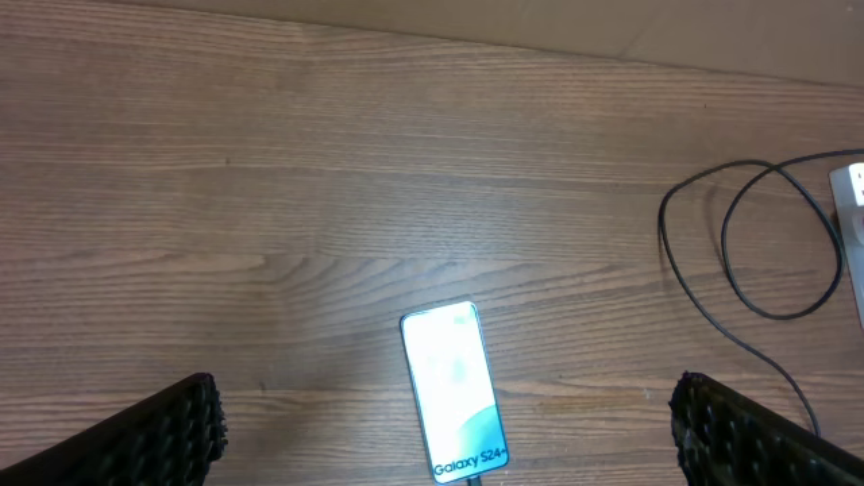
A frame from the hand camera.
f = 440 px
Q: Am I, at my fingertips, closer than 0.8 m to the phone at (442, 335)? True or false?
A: true
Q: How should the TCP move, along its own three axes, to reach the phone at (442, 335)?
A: 0.009 m right; 0.194 m down; 0.272 m forward
